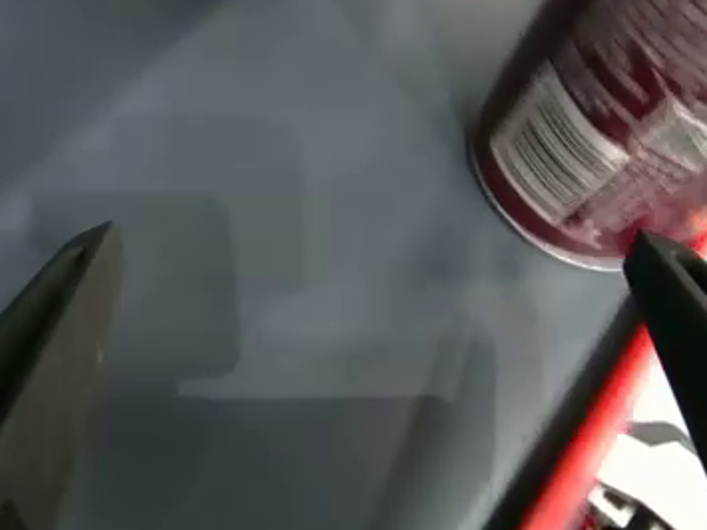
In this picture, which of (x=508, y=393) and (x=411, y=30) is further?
(x=411, y=30)

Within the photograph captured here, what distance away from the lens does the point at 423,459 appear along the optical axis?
0.14m

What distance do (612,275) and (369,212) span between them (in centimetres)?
6.3

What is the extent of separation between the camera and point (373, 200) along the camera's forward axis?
16.3cm

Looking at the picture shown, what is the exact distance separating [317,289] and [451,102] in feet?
0.21

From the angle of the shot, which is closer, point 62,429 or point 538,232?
point 62,429

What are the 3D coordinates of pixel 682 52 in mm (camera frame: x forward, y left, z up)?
(105, -52, 33)

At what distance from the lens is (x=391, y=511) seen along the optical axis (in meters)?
0.14

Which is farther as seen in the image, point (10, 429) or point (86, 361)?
point (86, 361)

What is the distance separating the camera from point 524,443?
0.483 ft

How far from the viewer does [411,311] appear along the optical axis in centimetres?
15.4

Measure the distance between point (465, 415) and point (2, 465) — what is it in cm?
9.9

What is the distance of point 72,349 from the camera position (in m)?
0.10

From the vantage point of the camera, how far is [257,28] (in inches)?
6.94

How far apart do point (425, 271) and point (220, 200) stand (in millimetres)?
53

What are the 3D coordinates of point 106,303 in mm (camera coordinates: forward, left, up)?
(112, 43, -7)

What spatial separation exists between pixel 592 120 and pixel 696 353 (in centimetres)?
4.8

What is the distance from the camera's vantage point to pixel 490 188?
167 millimetres

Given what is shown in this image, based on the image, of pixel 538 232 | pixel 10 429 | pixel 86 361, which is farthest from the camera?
pixel 538 232

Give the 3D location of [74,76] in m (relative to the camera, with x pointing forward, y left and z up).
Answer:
(0.164, 0.072, 0.048)

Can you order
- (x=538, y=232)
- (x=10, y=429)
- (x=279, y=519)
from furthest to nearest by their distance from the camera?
(x=538, y=232) > (x=279, y=519) > (x=10, y=429)

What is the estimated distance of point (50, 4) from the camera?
0.17 meters

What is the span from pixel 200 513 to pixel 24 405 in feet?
0.21
